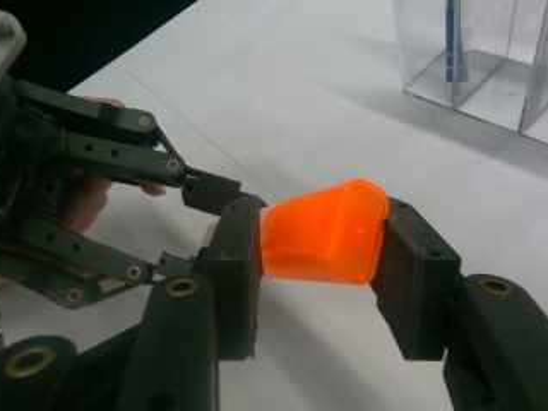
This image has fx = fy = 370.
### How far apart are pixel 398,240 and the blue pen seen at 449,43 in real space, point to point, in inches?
~6.4 inches

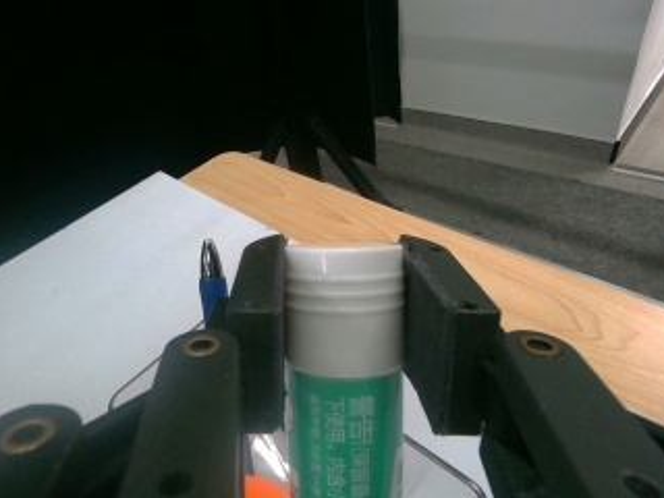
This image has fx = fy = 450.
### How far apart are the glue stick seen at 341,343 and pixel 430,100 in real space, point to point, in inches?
~68.5 inches

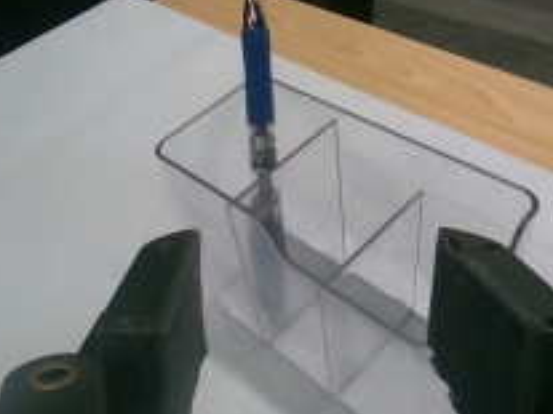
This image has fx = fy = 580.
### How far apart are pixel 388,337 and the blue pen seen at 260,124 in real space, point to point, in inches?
~4.2 inches

